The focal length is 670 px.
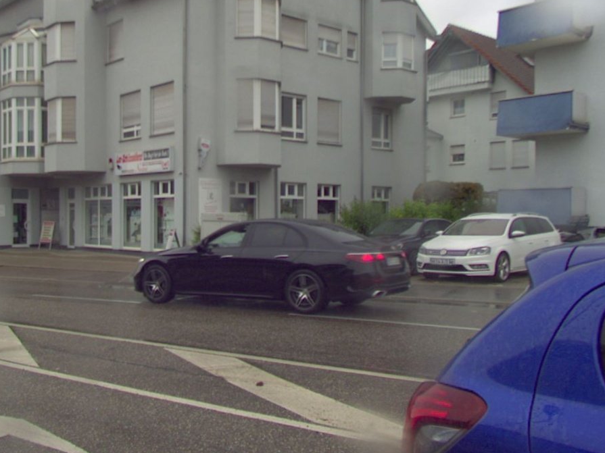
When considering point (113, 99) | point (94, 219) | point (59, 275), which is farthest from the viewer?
point (94, 219)

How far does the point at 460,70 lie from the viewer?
41.0m

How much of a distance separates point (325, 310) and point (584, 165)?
1330 cm

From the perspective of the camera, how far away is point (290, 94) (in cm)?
2529

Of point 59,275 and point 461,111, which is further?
point 461,111

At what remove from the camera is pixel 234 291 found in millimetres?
11101

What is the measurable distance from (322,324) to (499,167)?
108ft

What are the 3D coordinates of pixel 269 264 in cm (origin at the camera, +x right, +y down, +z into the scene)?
(-54, 59, 1085)

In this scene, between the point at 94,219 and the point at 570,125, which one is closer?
the point at 570,125

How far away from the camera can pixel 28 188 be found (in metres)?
28.1

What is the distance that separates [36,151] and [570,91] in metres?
18.7

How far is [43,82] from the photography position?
25.0 metres

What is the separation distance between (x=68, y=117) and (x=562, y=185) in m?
16.8

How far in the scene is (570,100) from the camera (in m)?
20.4

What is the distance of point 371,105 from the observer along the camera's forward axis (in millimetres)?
28737

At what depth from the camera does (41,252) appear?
27334mm

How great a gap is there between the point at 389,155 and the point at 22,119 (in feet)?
50.4

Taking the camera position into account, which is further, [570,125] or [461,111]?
[461,111]

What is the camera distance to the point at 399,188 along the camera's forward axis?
3017 cm

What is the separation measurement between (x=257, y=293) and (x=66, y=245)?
19162 millimetres

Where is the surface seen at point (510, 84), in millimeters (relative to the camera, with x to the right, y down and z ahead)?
(11189, -7637, 39831)

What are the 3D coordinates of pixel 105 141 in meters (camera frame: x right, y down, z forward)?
(-7.53, -3.19, 25.10)

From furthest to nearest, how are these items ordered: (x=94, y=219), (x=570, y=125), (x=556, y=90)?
(x=94, y=219)
(x=556, y=90)
(x=570, y=125)
